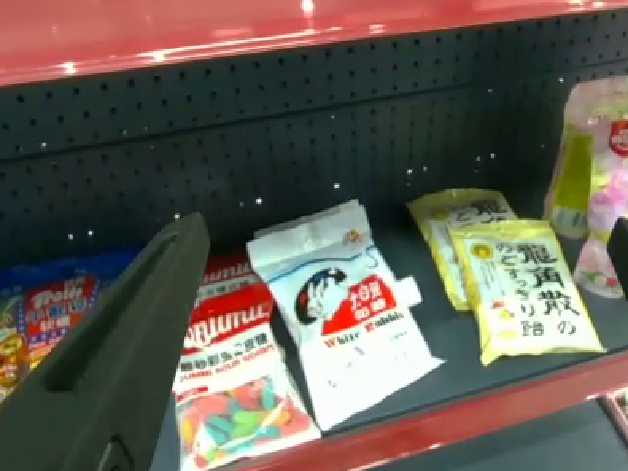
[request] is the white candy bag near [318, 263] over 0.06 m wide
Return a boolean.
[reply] True
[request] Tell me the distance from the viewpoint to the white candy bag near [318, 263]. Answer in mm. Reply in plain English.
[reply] Along the camera's viewing axis, the white candy bag near [318, 263] is 573 mm out.
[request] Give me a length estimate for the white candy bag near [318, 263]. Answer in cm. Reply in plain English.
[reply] End to end, the white candy bag near [318, 263] spans about 21.4 cm.
